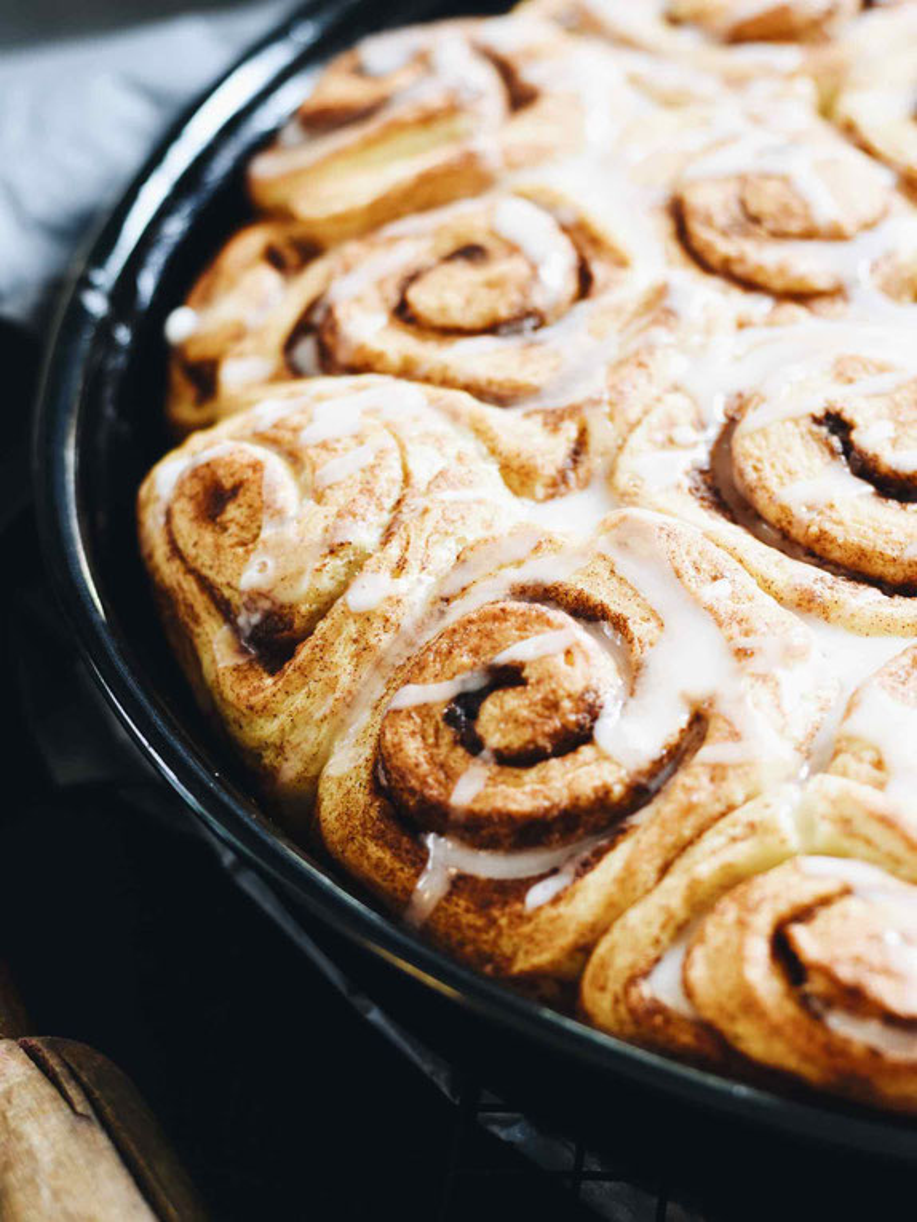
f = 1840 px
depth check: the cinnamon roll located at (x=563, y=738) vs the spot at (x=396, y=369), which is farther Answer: the spot at (x=396, y=369)
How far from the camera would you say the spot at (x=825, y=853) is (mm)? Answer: 280 millimetres
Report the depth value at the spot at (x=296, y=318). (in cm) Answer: 39.2 centimetres
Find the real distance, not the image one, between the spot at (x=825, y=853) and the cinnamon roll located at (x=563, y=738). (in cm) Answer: 4.5 centimetres
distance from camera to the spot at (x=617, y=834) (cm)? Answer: 28.9 centimetres
